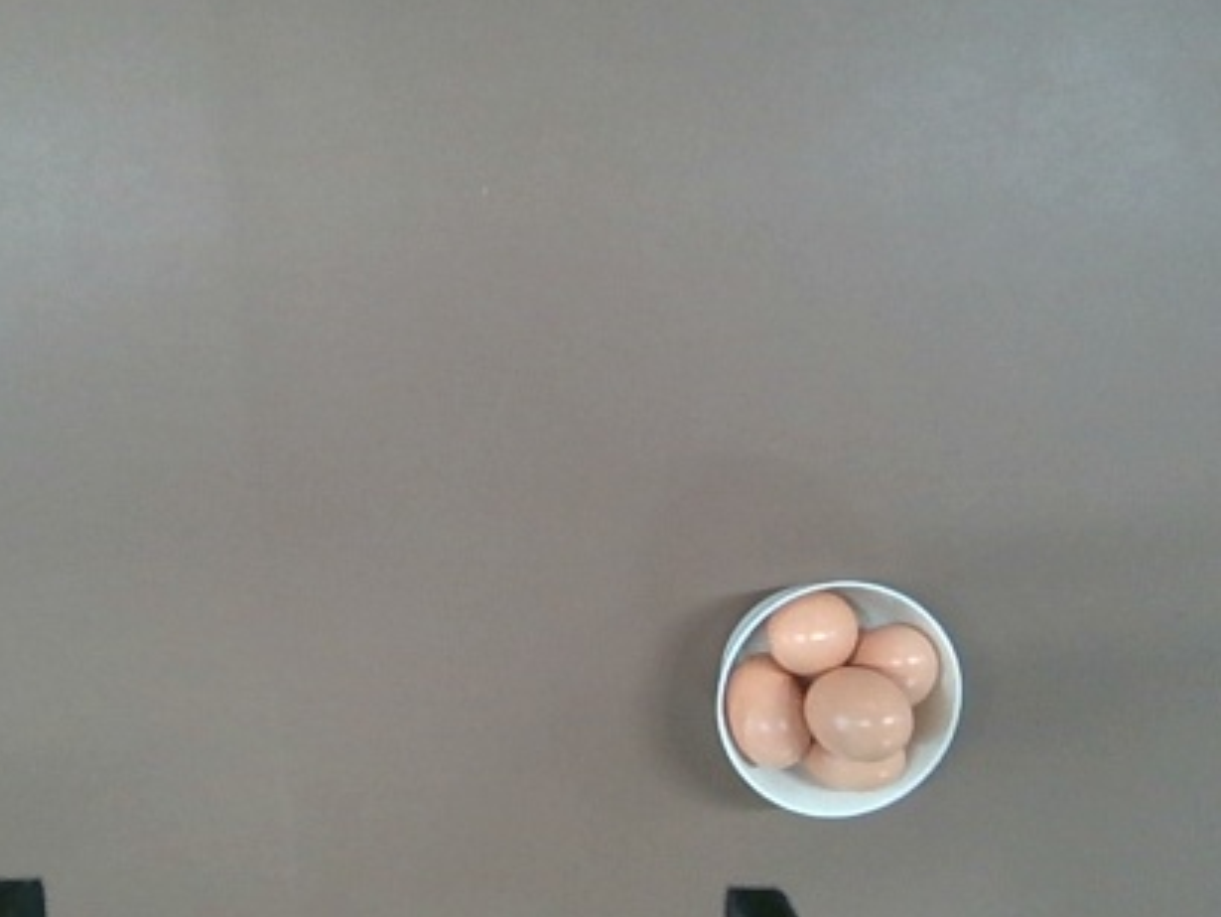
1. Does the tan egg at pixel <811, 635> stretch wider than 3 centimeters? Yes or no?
Yes.
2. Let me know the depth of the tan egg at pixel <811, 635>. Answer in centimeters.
The depth is 55.0 centimeters.
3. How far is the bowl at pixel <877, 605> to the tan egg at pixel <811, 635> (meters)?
Straight line: 0.046 meters.
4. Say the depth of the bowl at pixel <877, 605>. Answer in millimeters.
Approximately 572 millimeters.
